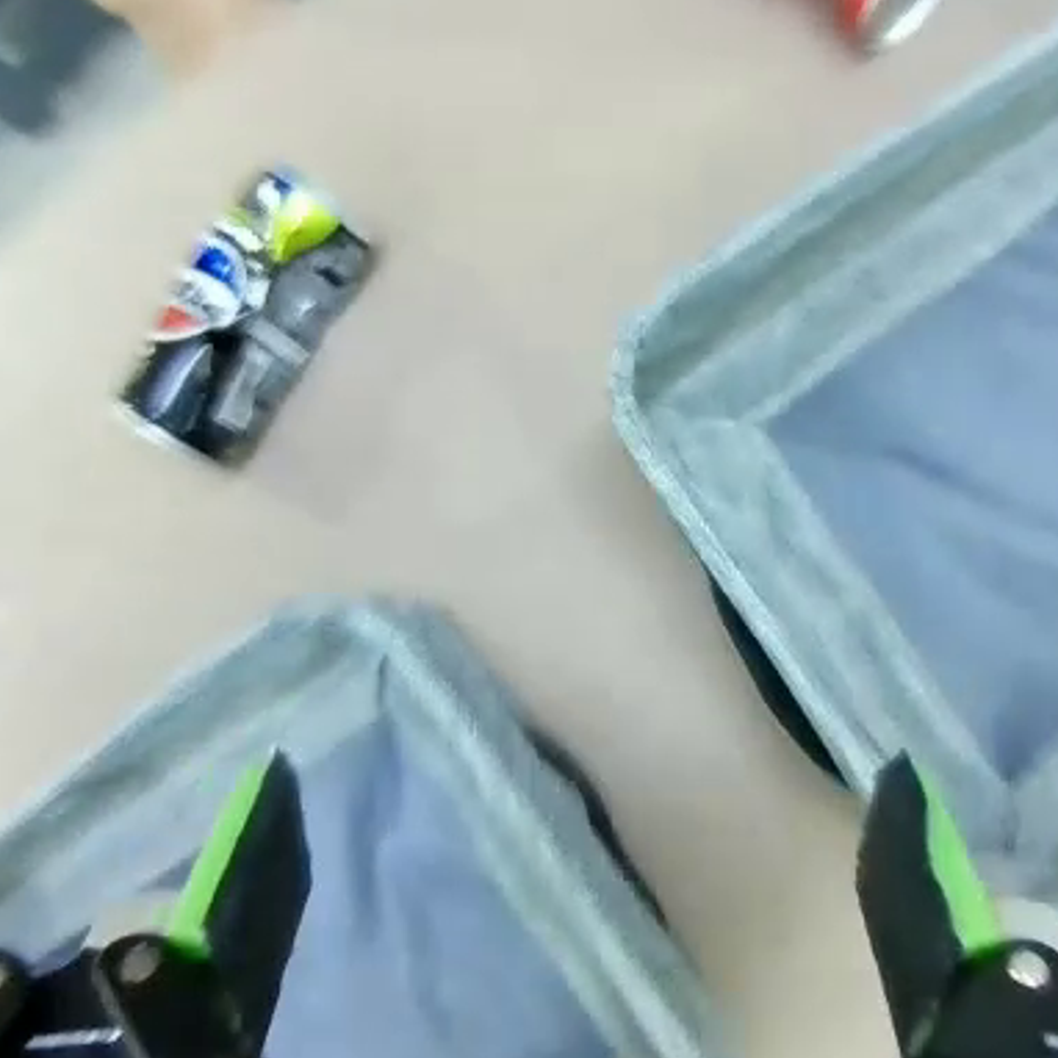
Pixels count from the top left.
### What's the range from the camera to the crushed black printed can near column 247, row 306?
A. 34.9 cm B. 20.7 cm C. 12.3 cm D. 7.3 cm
A.

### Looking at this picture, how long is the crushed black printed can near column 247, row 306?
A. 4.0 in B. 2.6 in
A.

